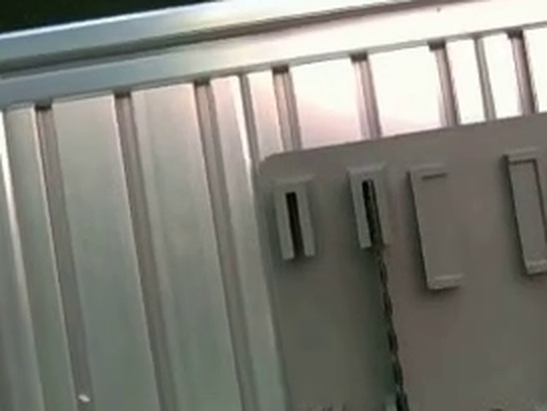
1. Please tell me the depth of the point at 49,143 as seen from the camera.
approx. 41.6 cm
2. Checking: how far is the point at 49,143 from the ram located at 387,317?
approx. 19.0 cm
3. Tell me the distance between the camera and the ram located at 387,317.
approx. 36.7 cm
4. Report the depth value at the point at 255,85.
approx. 39.7 cm
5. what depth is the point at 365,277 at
approx. 38.8 cm
